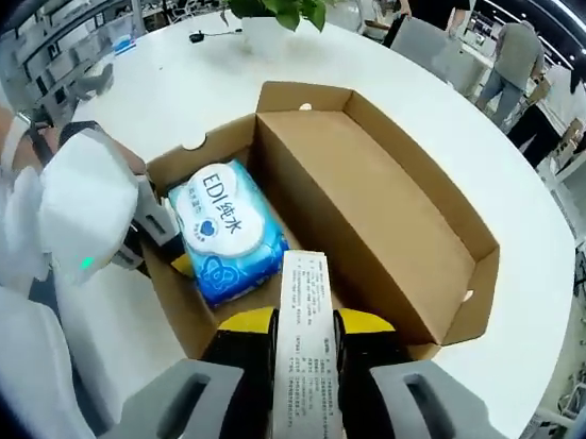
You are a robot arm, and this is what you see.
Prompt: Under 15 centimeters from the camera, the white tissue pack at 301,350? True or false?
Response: True

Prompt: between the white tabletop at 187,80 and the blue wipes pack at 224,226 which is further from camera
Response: The white tabletop

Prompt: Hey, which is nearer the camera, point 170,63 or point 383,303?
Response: Point 383,303

